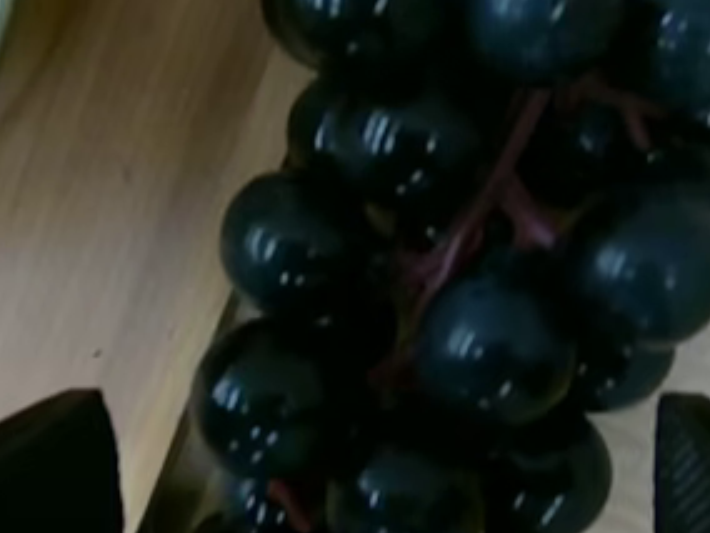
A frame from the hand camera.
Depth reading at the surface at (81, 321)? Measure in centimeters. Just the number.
18.8

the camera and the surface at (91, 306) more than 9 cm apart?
Yep

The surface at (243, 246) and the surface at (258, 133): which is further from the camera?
surface at (258, 133)

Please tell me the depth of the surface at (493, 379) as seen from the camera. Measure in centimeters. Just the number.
11.5

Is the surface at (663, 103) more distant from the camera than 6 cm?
Yep

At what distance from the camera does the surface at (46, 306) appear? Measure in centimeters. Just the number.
18.8

